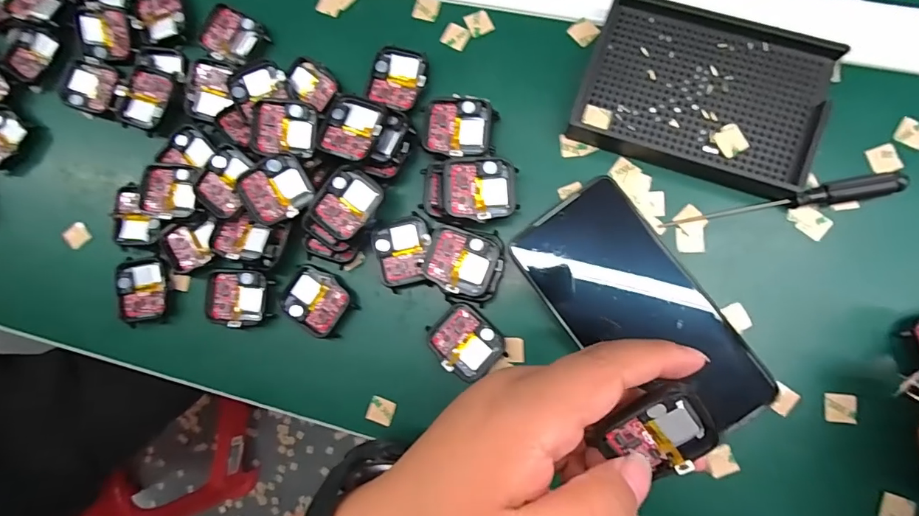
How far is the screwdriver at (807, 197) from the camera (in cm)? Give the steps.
Opposite edges: (661, 225), (903, 189)
True span across the view ≈ 14.6 cm
Span in pixels = √((903 - 661)² + (225 - 189)²) = 245 px
Focal length ≈ 460 px
Distance = focal length · true span / span in pixels = 460 · 14.6 / 245 = 27.4 cm
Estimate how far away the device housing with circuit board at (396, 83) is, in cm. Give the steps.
Opposite edges: (407, 49), (388, 107)
True span across the view ≈ 4.1 cm
Span in pixels = √((407 - 388)² + (107 - 49)²) = 61 px
Distance = focal length · true span / span in pixels = 460 · 4.1 / 61 = 30.9 cm
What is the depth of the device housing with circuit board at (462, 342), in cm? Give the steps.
Opposite edges: (440, 319), (490, 369)
True span across the view ≈ 4.5 cm
Span in pixels = √((490 - 440)² + (369 - 319)²) = 71 px
Distance = focal length · true span / span in pixels = 460 · 4.5 / 71 = 29.2 cm
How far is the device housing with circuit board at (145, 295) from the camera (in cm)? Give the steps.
Opposite edges: (142, 259), (142, 322)
True span across the view ≈ 4.4 cm
Span in pixels = 322 - 259 = 63 px
Distance = focal length · true span / span in pixels = 460 · 4.4 / 63 = 32.1 cm
